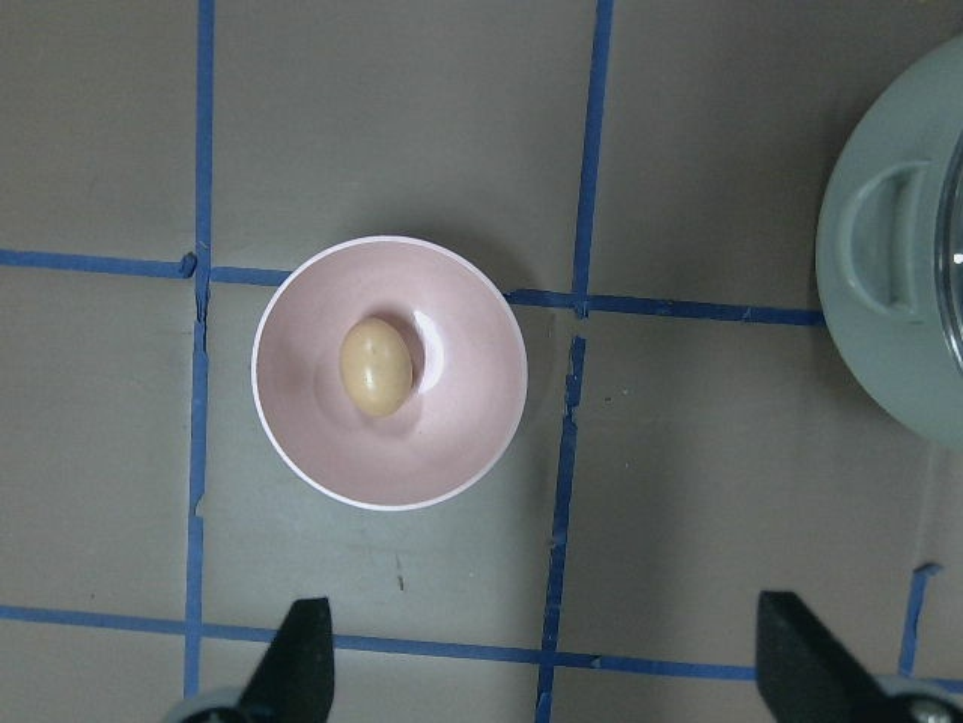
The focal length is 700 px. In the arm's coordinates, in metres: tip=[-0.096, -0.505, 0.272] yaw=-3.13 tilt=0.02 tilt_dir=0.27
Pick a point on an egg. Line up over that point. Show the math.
Egg: pixel (376, 357)
Spot straight below the gripper: (515, 425)
Offset right in the image ≈ -0.080 m
Offset up in the image ≈ 0.035 m
Image right, in the arm's axes = (cos(yaw), sin(yaw)) = (cos(-3.13), sin(-3.13)) = (-1.000, -0.012)
Image up, in the arm's axes = (-sin(yaw), cos(yaw)) = (0.012, -1.000)
Move = offset right × image right + offset up × image up = -0.080 × (-1.000, -0.012) + 0.035 × (0.012, -1.000) = (0.080, -0.034) m
New position = tip + move = (-0.096, -0.505) + (0.080, -0.034) = (-0.016, -0.539) m
Length of the move = √(0.080² + (-0.034)²) = 0.087 m
Lined up already (within 0.02 m)? 0.087 ≥ 0.02, so no
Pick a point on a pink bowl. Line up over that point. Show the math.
Pink bowl: pixel (413, 458)
Spot straight below the gripper: (515, 425)
Offset right in the image ≈ -0.061 m
Offset up in the image ≈ -0.029 m
Image right, in the arm's axes = (cos(yaw), sin(yaw)) = (cos(-3.13), sin(-3.13)) = (-1.000, -0.012)
Image up, in the arm's axes = (-sin(yaw), cos(yaw)) = (0.012, -1.000)
Move = offset right × image right + offset up × image up = -0.061 × (-1.000, -0.012) + (-0.029) × (0.012, -1.000) = (0.061, 0.030) m
New position = tip + move = (-0.096, -0.505) + (0.061, 0.030) = (-0.035, -0.475) m
Length of the move = √(0.061² + 0.030²) = 0.068 m
Lined up already (within 0.02 m)? 0.068 ≥ 0.02, so no
